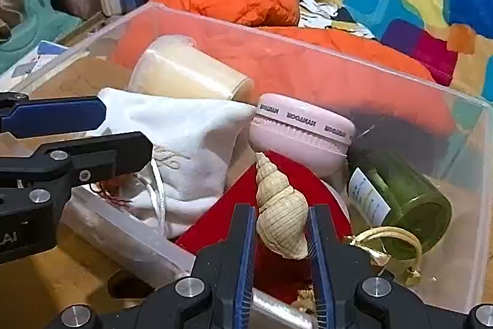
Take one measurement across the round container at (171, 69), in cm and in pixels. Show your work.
Physical size ≈ 6.8 cm
Edge pixels: (136, 62), (240, 73)
Size in pixels = √((240 - 136)² + (73 - 62)²) = 105 px
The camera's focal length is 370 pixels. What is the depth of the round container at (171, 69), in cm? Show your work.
Distance = focal length · physical size / size in pixels = 370 · 6.8 / 105 = 24.0 cm
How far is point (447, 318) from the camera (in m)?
0.068
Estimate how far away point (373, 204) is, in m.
0.180
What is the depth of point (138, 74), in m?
0.224
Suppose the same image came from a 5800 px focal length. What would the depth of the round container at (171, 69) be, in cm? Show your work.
Distance = focal length · physical size / size in pixels = 5800 · 6.8 / 105 = 375.6 cm
